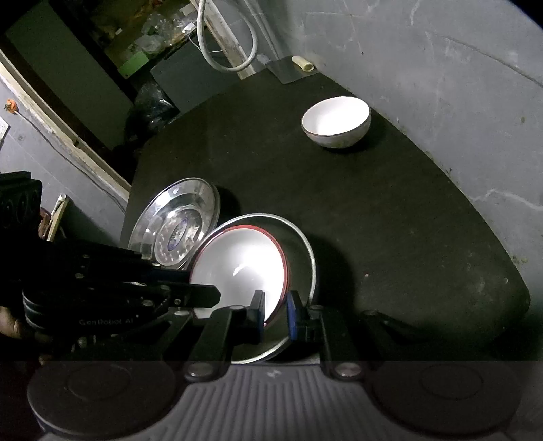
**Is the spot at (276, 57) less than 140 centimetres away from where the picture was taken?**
Yes.

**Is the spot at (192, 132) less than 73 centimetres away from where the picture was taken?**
Yes.

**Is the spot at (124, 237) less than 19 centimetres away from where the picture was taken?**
No.

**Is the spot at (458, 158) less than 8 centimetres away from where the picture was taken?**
No.

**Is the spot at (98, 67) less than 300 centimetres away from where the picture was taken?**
Yes.

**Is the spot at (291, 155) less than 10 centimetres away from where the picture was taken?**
No.

